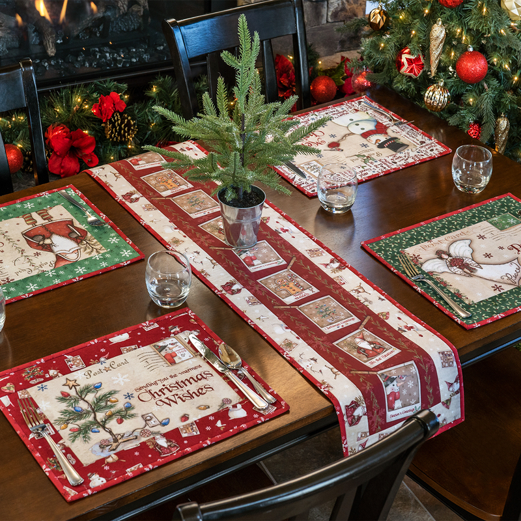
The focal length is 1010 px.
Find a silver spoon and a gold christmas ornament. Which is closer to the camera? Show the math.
Silver spoon: at (237, 365), depth: about 187.8 cm
Gold christmas ornament: at (436, 44), depth: about 270.6 cm
Comparison: 187.8 < 270.6
Answer: silver spoon
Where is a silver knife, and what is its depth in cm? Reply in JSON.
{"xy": [227, 372], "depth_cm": 187.6}
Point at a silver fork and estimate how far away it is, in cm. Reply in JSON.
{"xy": [42, 432], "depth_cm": 175.7}
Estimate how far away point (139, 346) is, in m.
1.924
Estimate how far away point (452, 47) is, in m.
2.787
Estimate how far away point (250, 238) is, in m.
2.173
